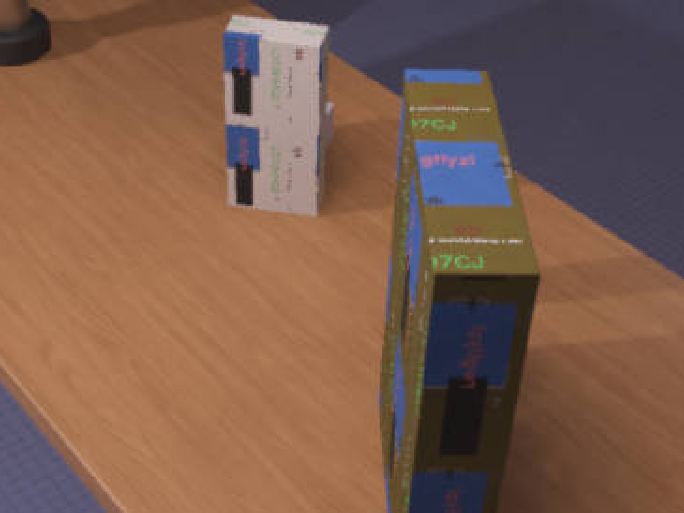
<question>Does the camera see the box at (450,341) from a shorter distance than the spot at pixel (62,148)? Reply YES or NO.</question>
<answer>YES</answer>
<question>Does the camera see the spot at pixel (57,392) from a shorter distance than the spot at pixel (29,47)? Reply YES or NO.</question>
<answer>YES</answer>
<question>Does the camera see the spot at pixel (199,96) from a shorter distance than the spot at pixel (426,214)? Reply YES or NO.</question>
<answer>NO</answer>
